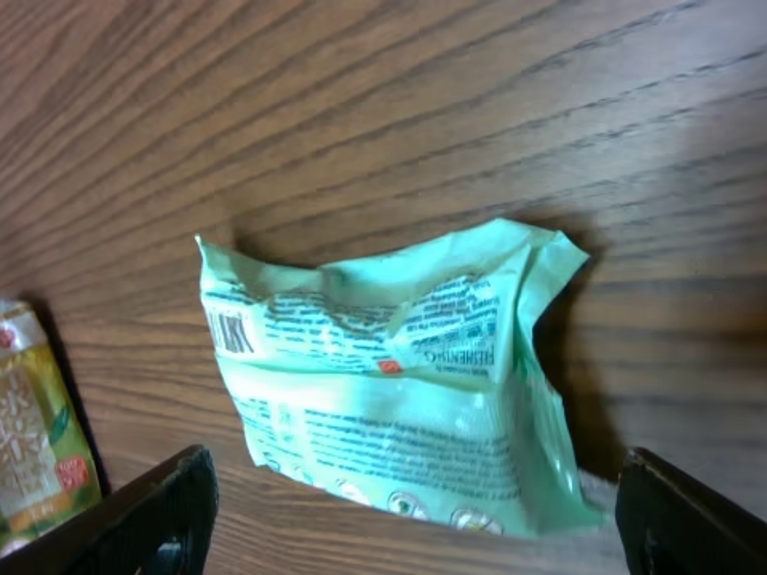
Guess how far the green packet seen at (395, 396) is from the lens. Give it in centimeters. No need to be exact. Its depth is about 12 centimeters.
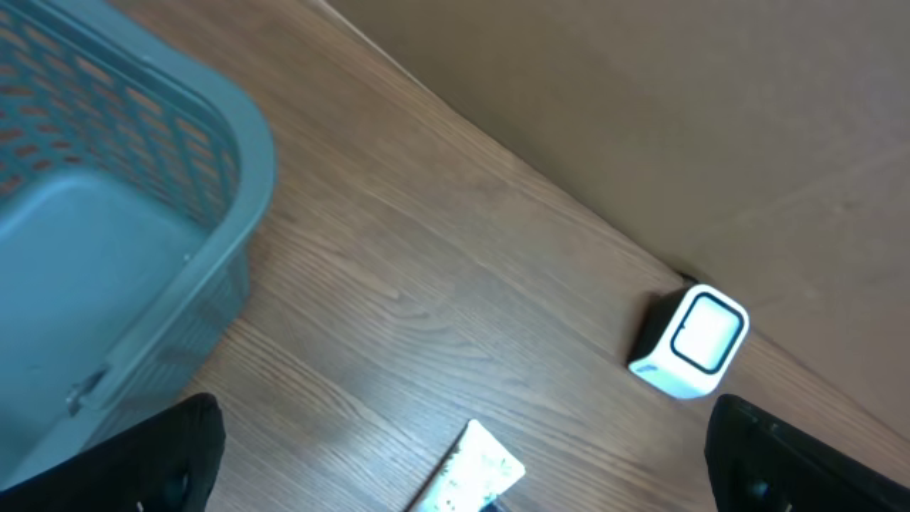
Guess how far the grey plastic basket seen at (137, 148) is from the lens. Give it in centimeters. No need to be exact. Its depth is about 37 centimeters.
